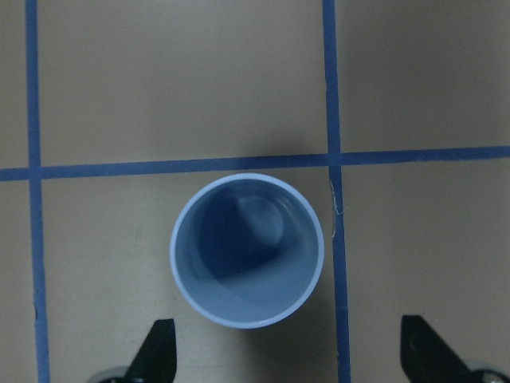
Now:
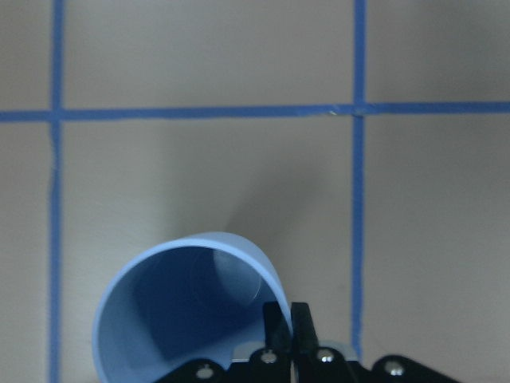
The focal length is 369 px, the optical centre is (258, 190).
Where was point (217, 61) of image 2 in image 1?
out of view
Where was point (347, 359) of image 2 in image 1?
on the gripper
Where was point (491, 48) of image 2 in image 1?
out of view
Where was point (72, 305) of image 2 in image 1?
hidden
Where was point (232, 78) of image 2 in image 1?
out of view
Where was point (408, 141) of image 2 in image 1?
out of view
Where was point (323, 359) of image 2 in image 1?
on the gripper
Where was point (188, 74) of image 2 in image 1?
out of view
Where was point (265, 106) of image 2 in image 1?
out of view
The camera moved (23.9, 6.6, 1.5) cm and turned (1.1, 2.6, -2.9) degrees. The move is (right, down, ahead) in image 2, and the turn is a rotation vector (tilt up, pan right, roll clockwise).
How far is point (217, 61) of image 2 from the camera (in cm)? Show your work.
Match in image 1: out of view, so can't triangulate
Depth: about 27.8 cm
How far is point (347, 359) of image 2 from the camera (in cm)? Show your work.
Match in image 1: it moves with the camera, so can't triangulate
Depth: about 11.2 cm
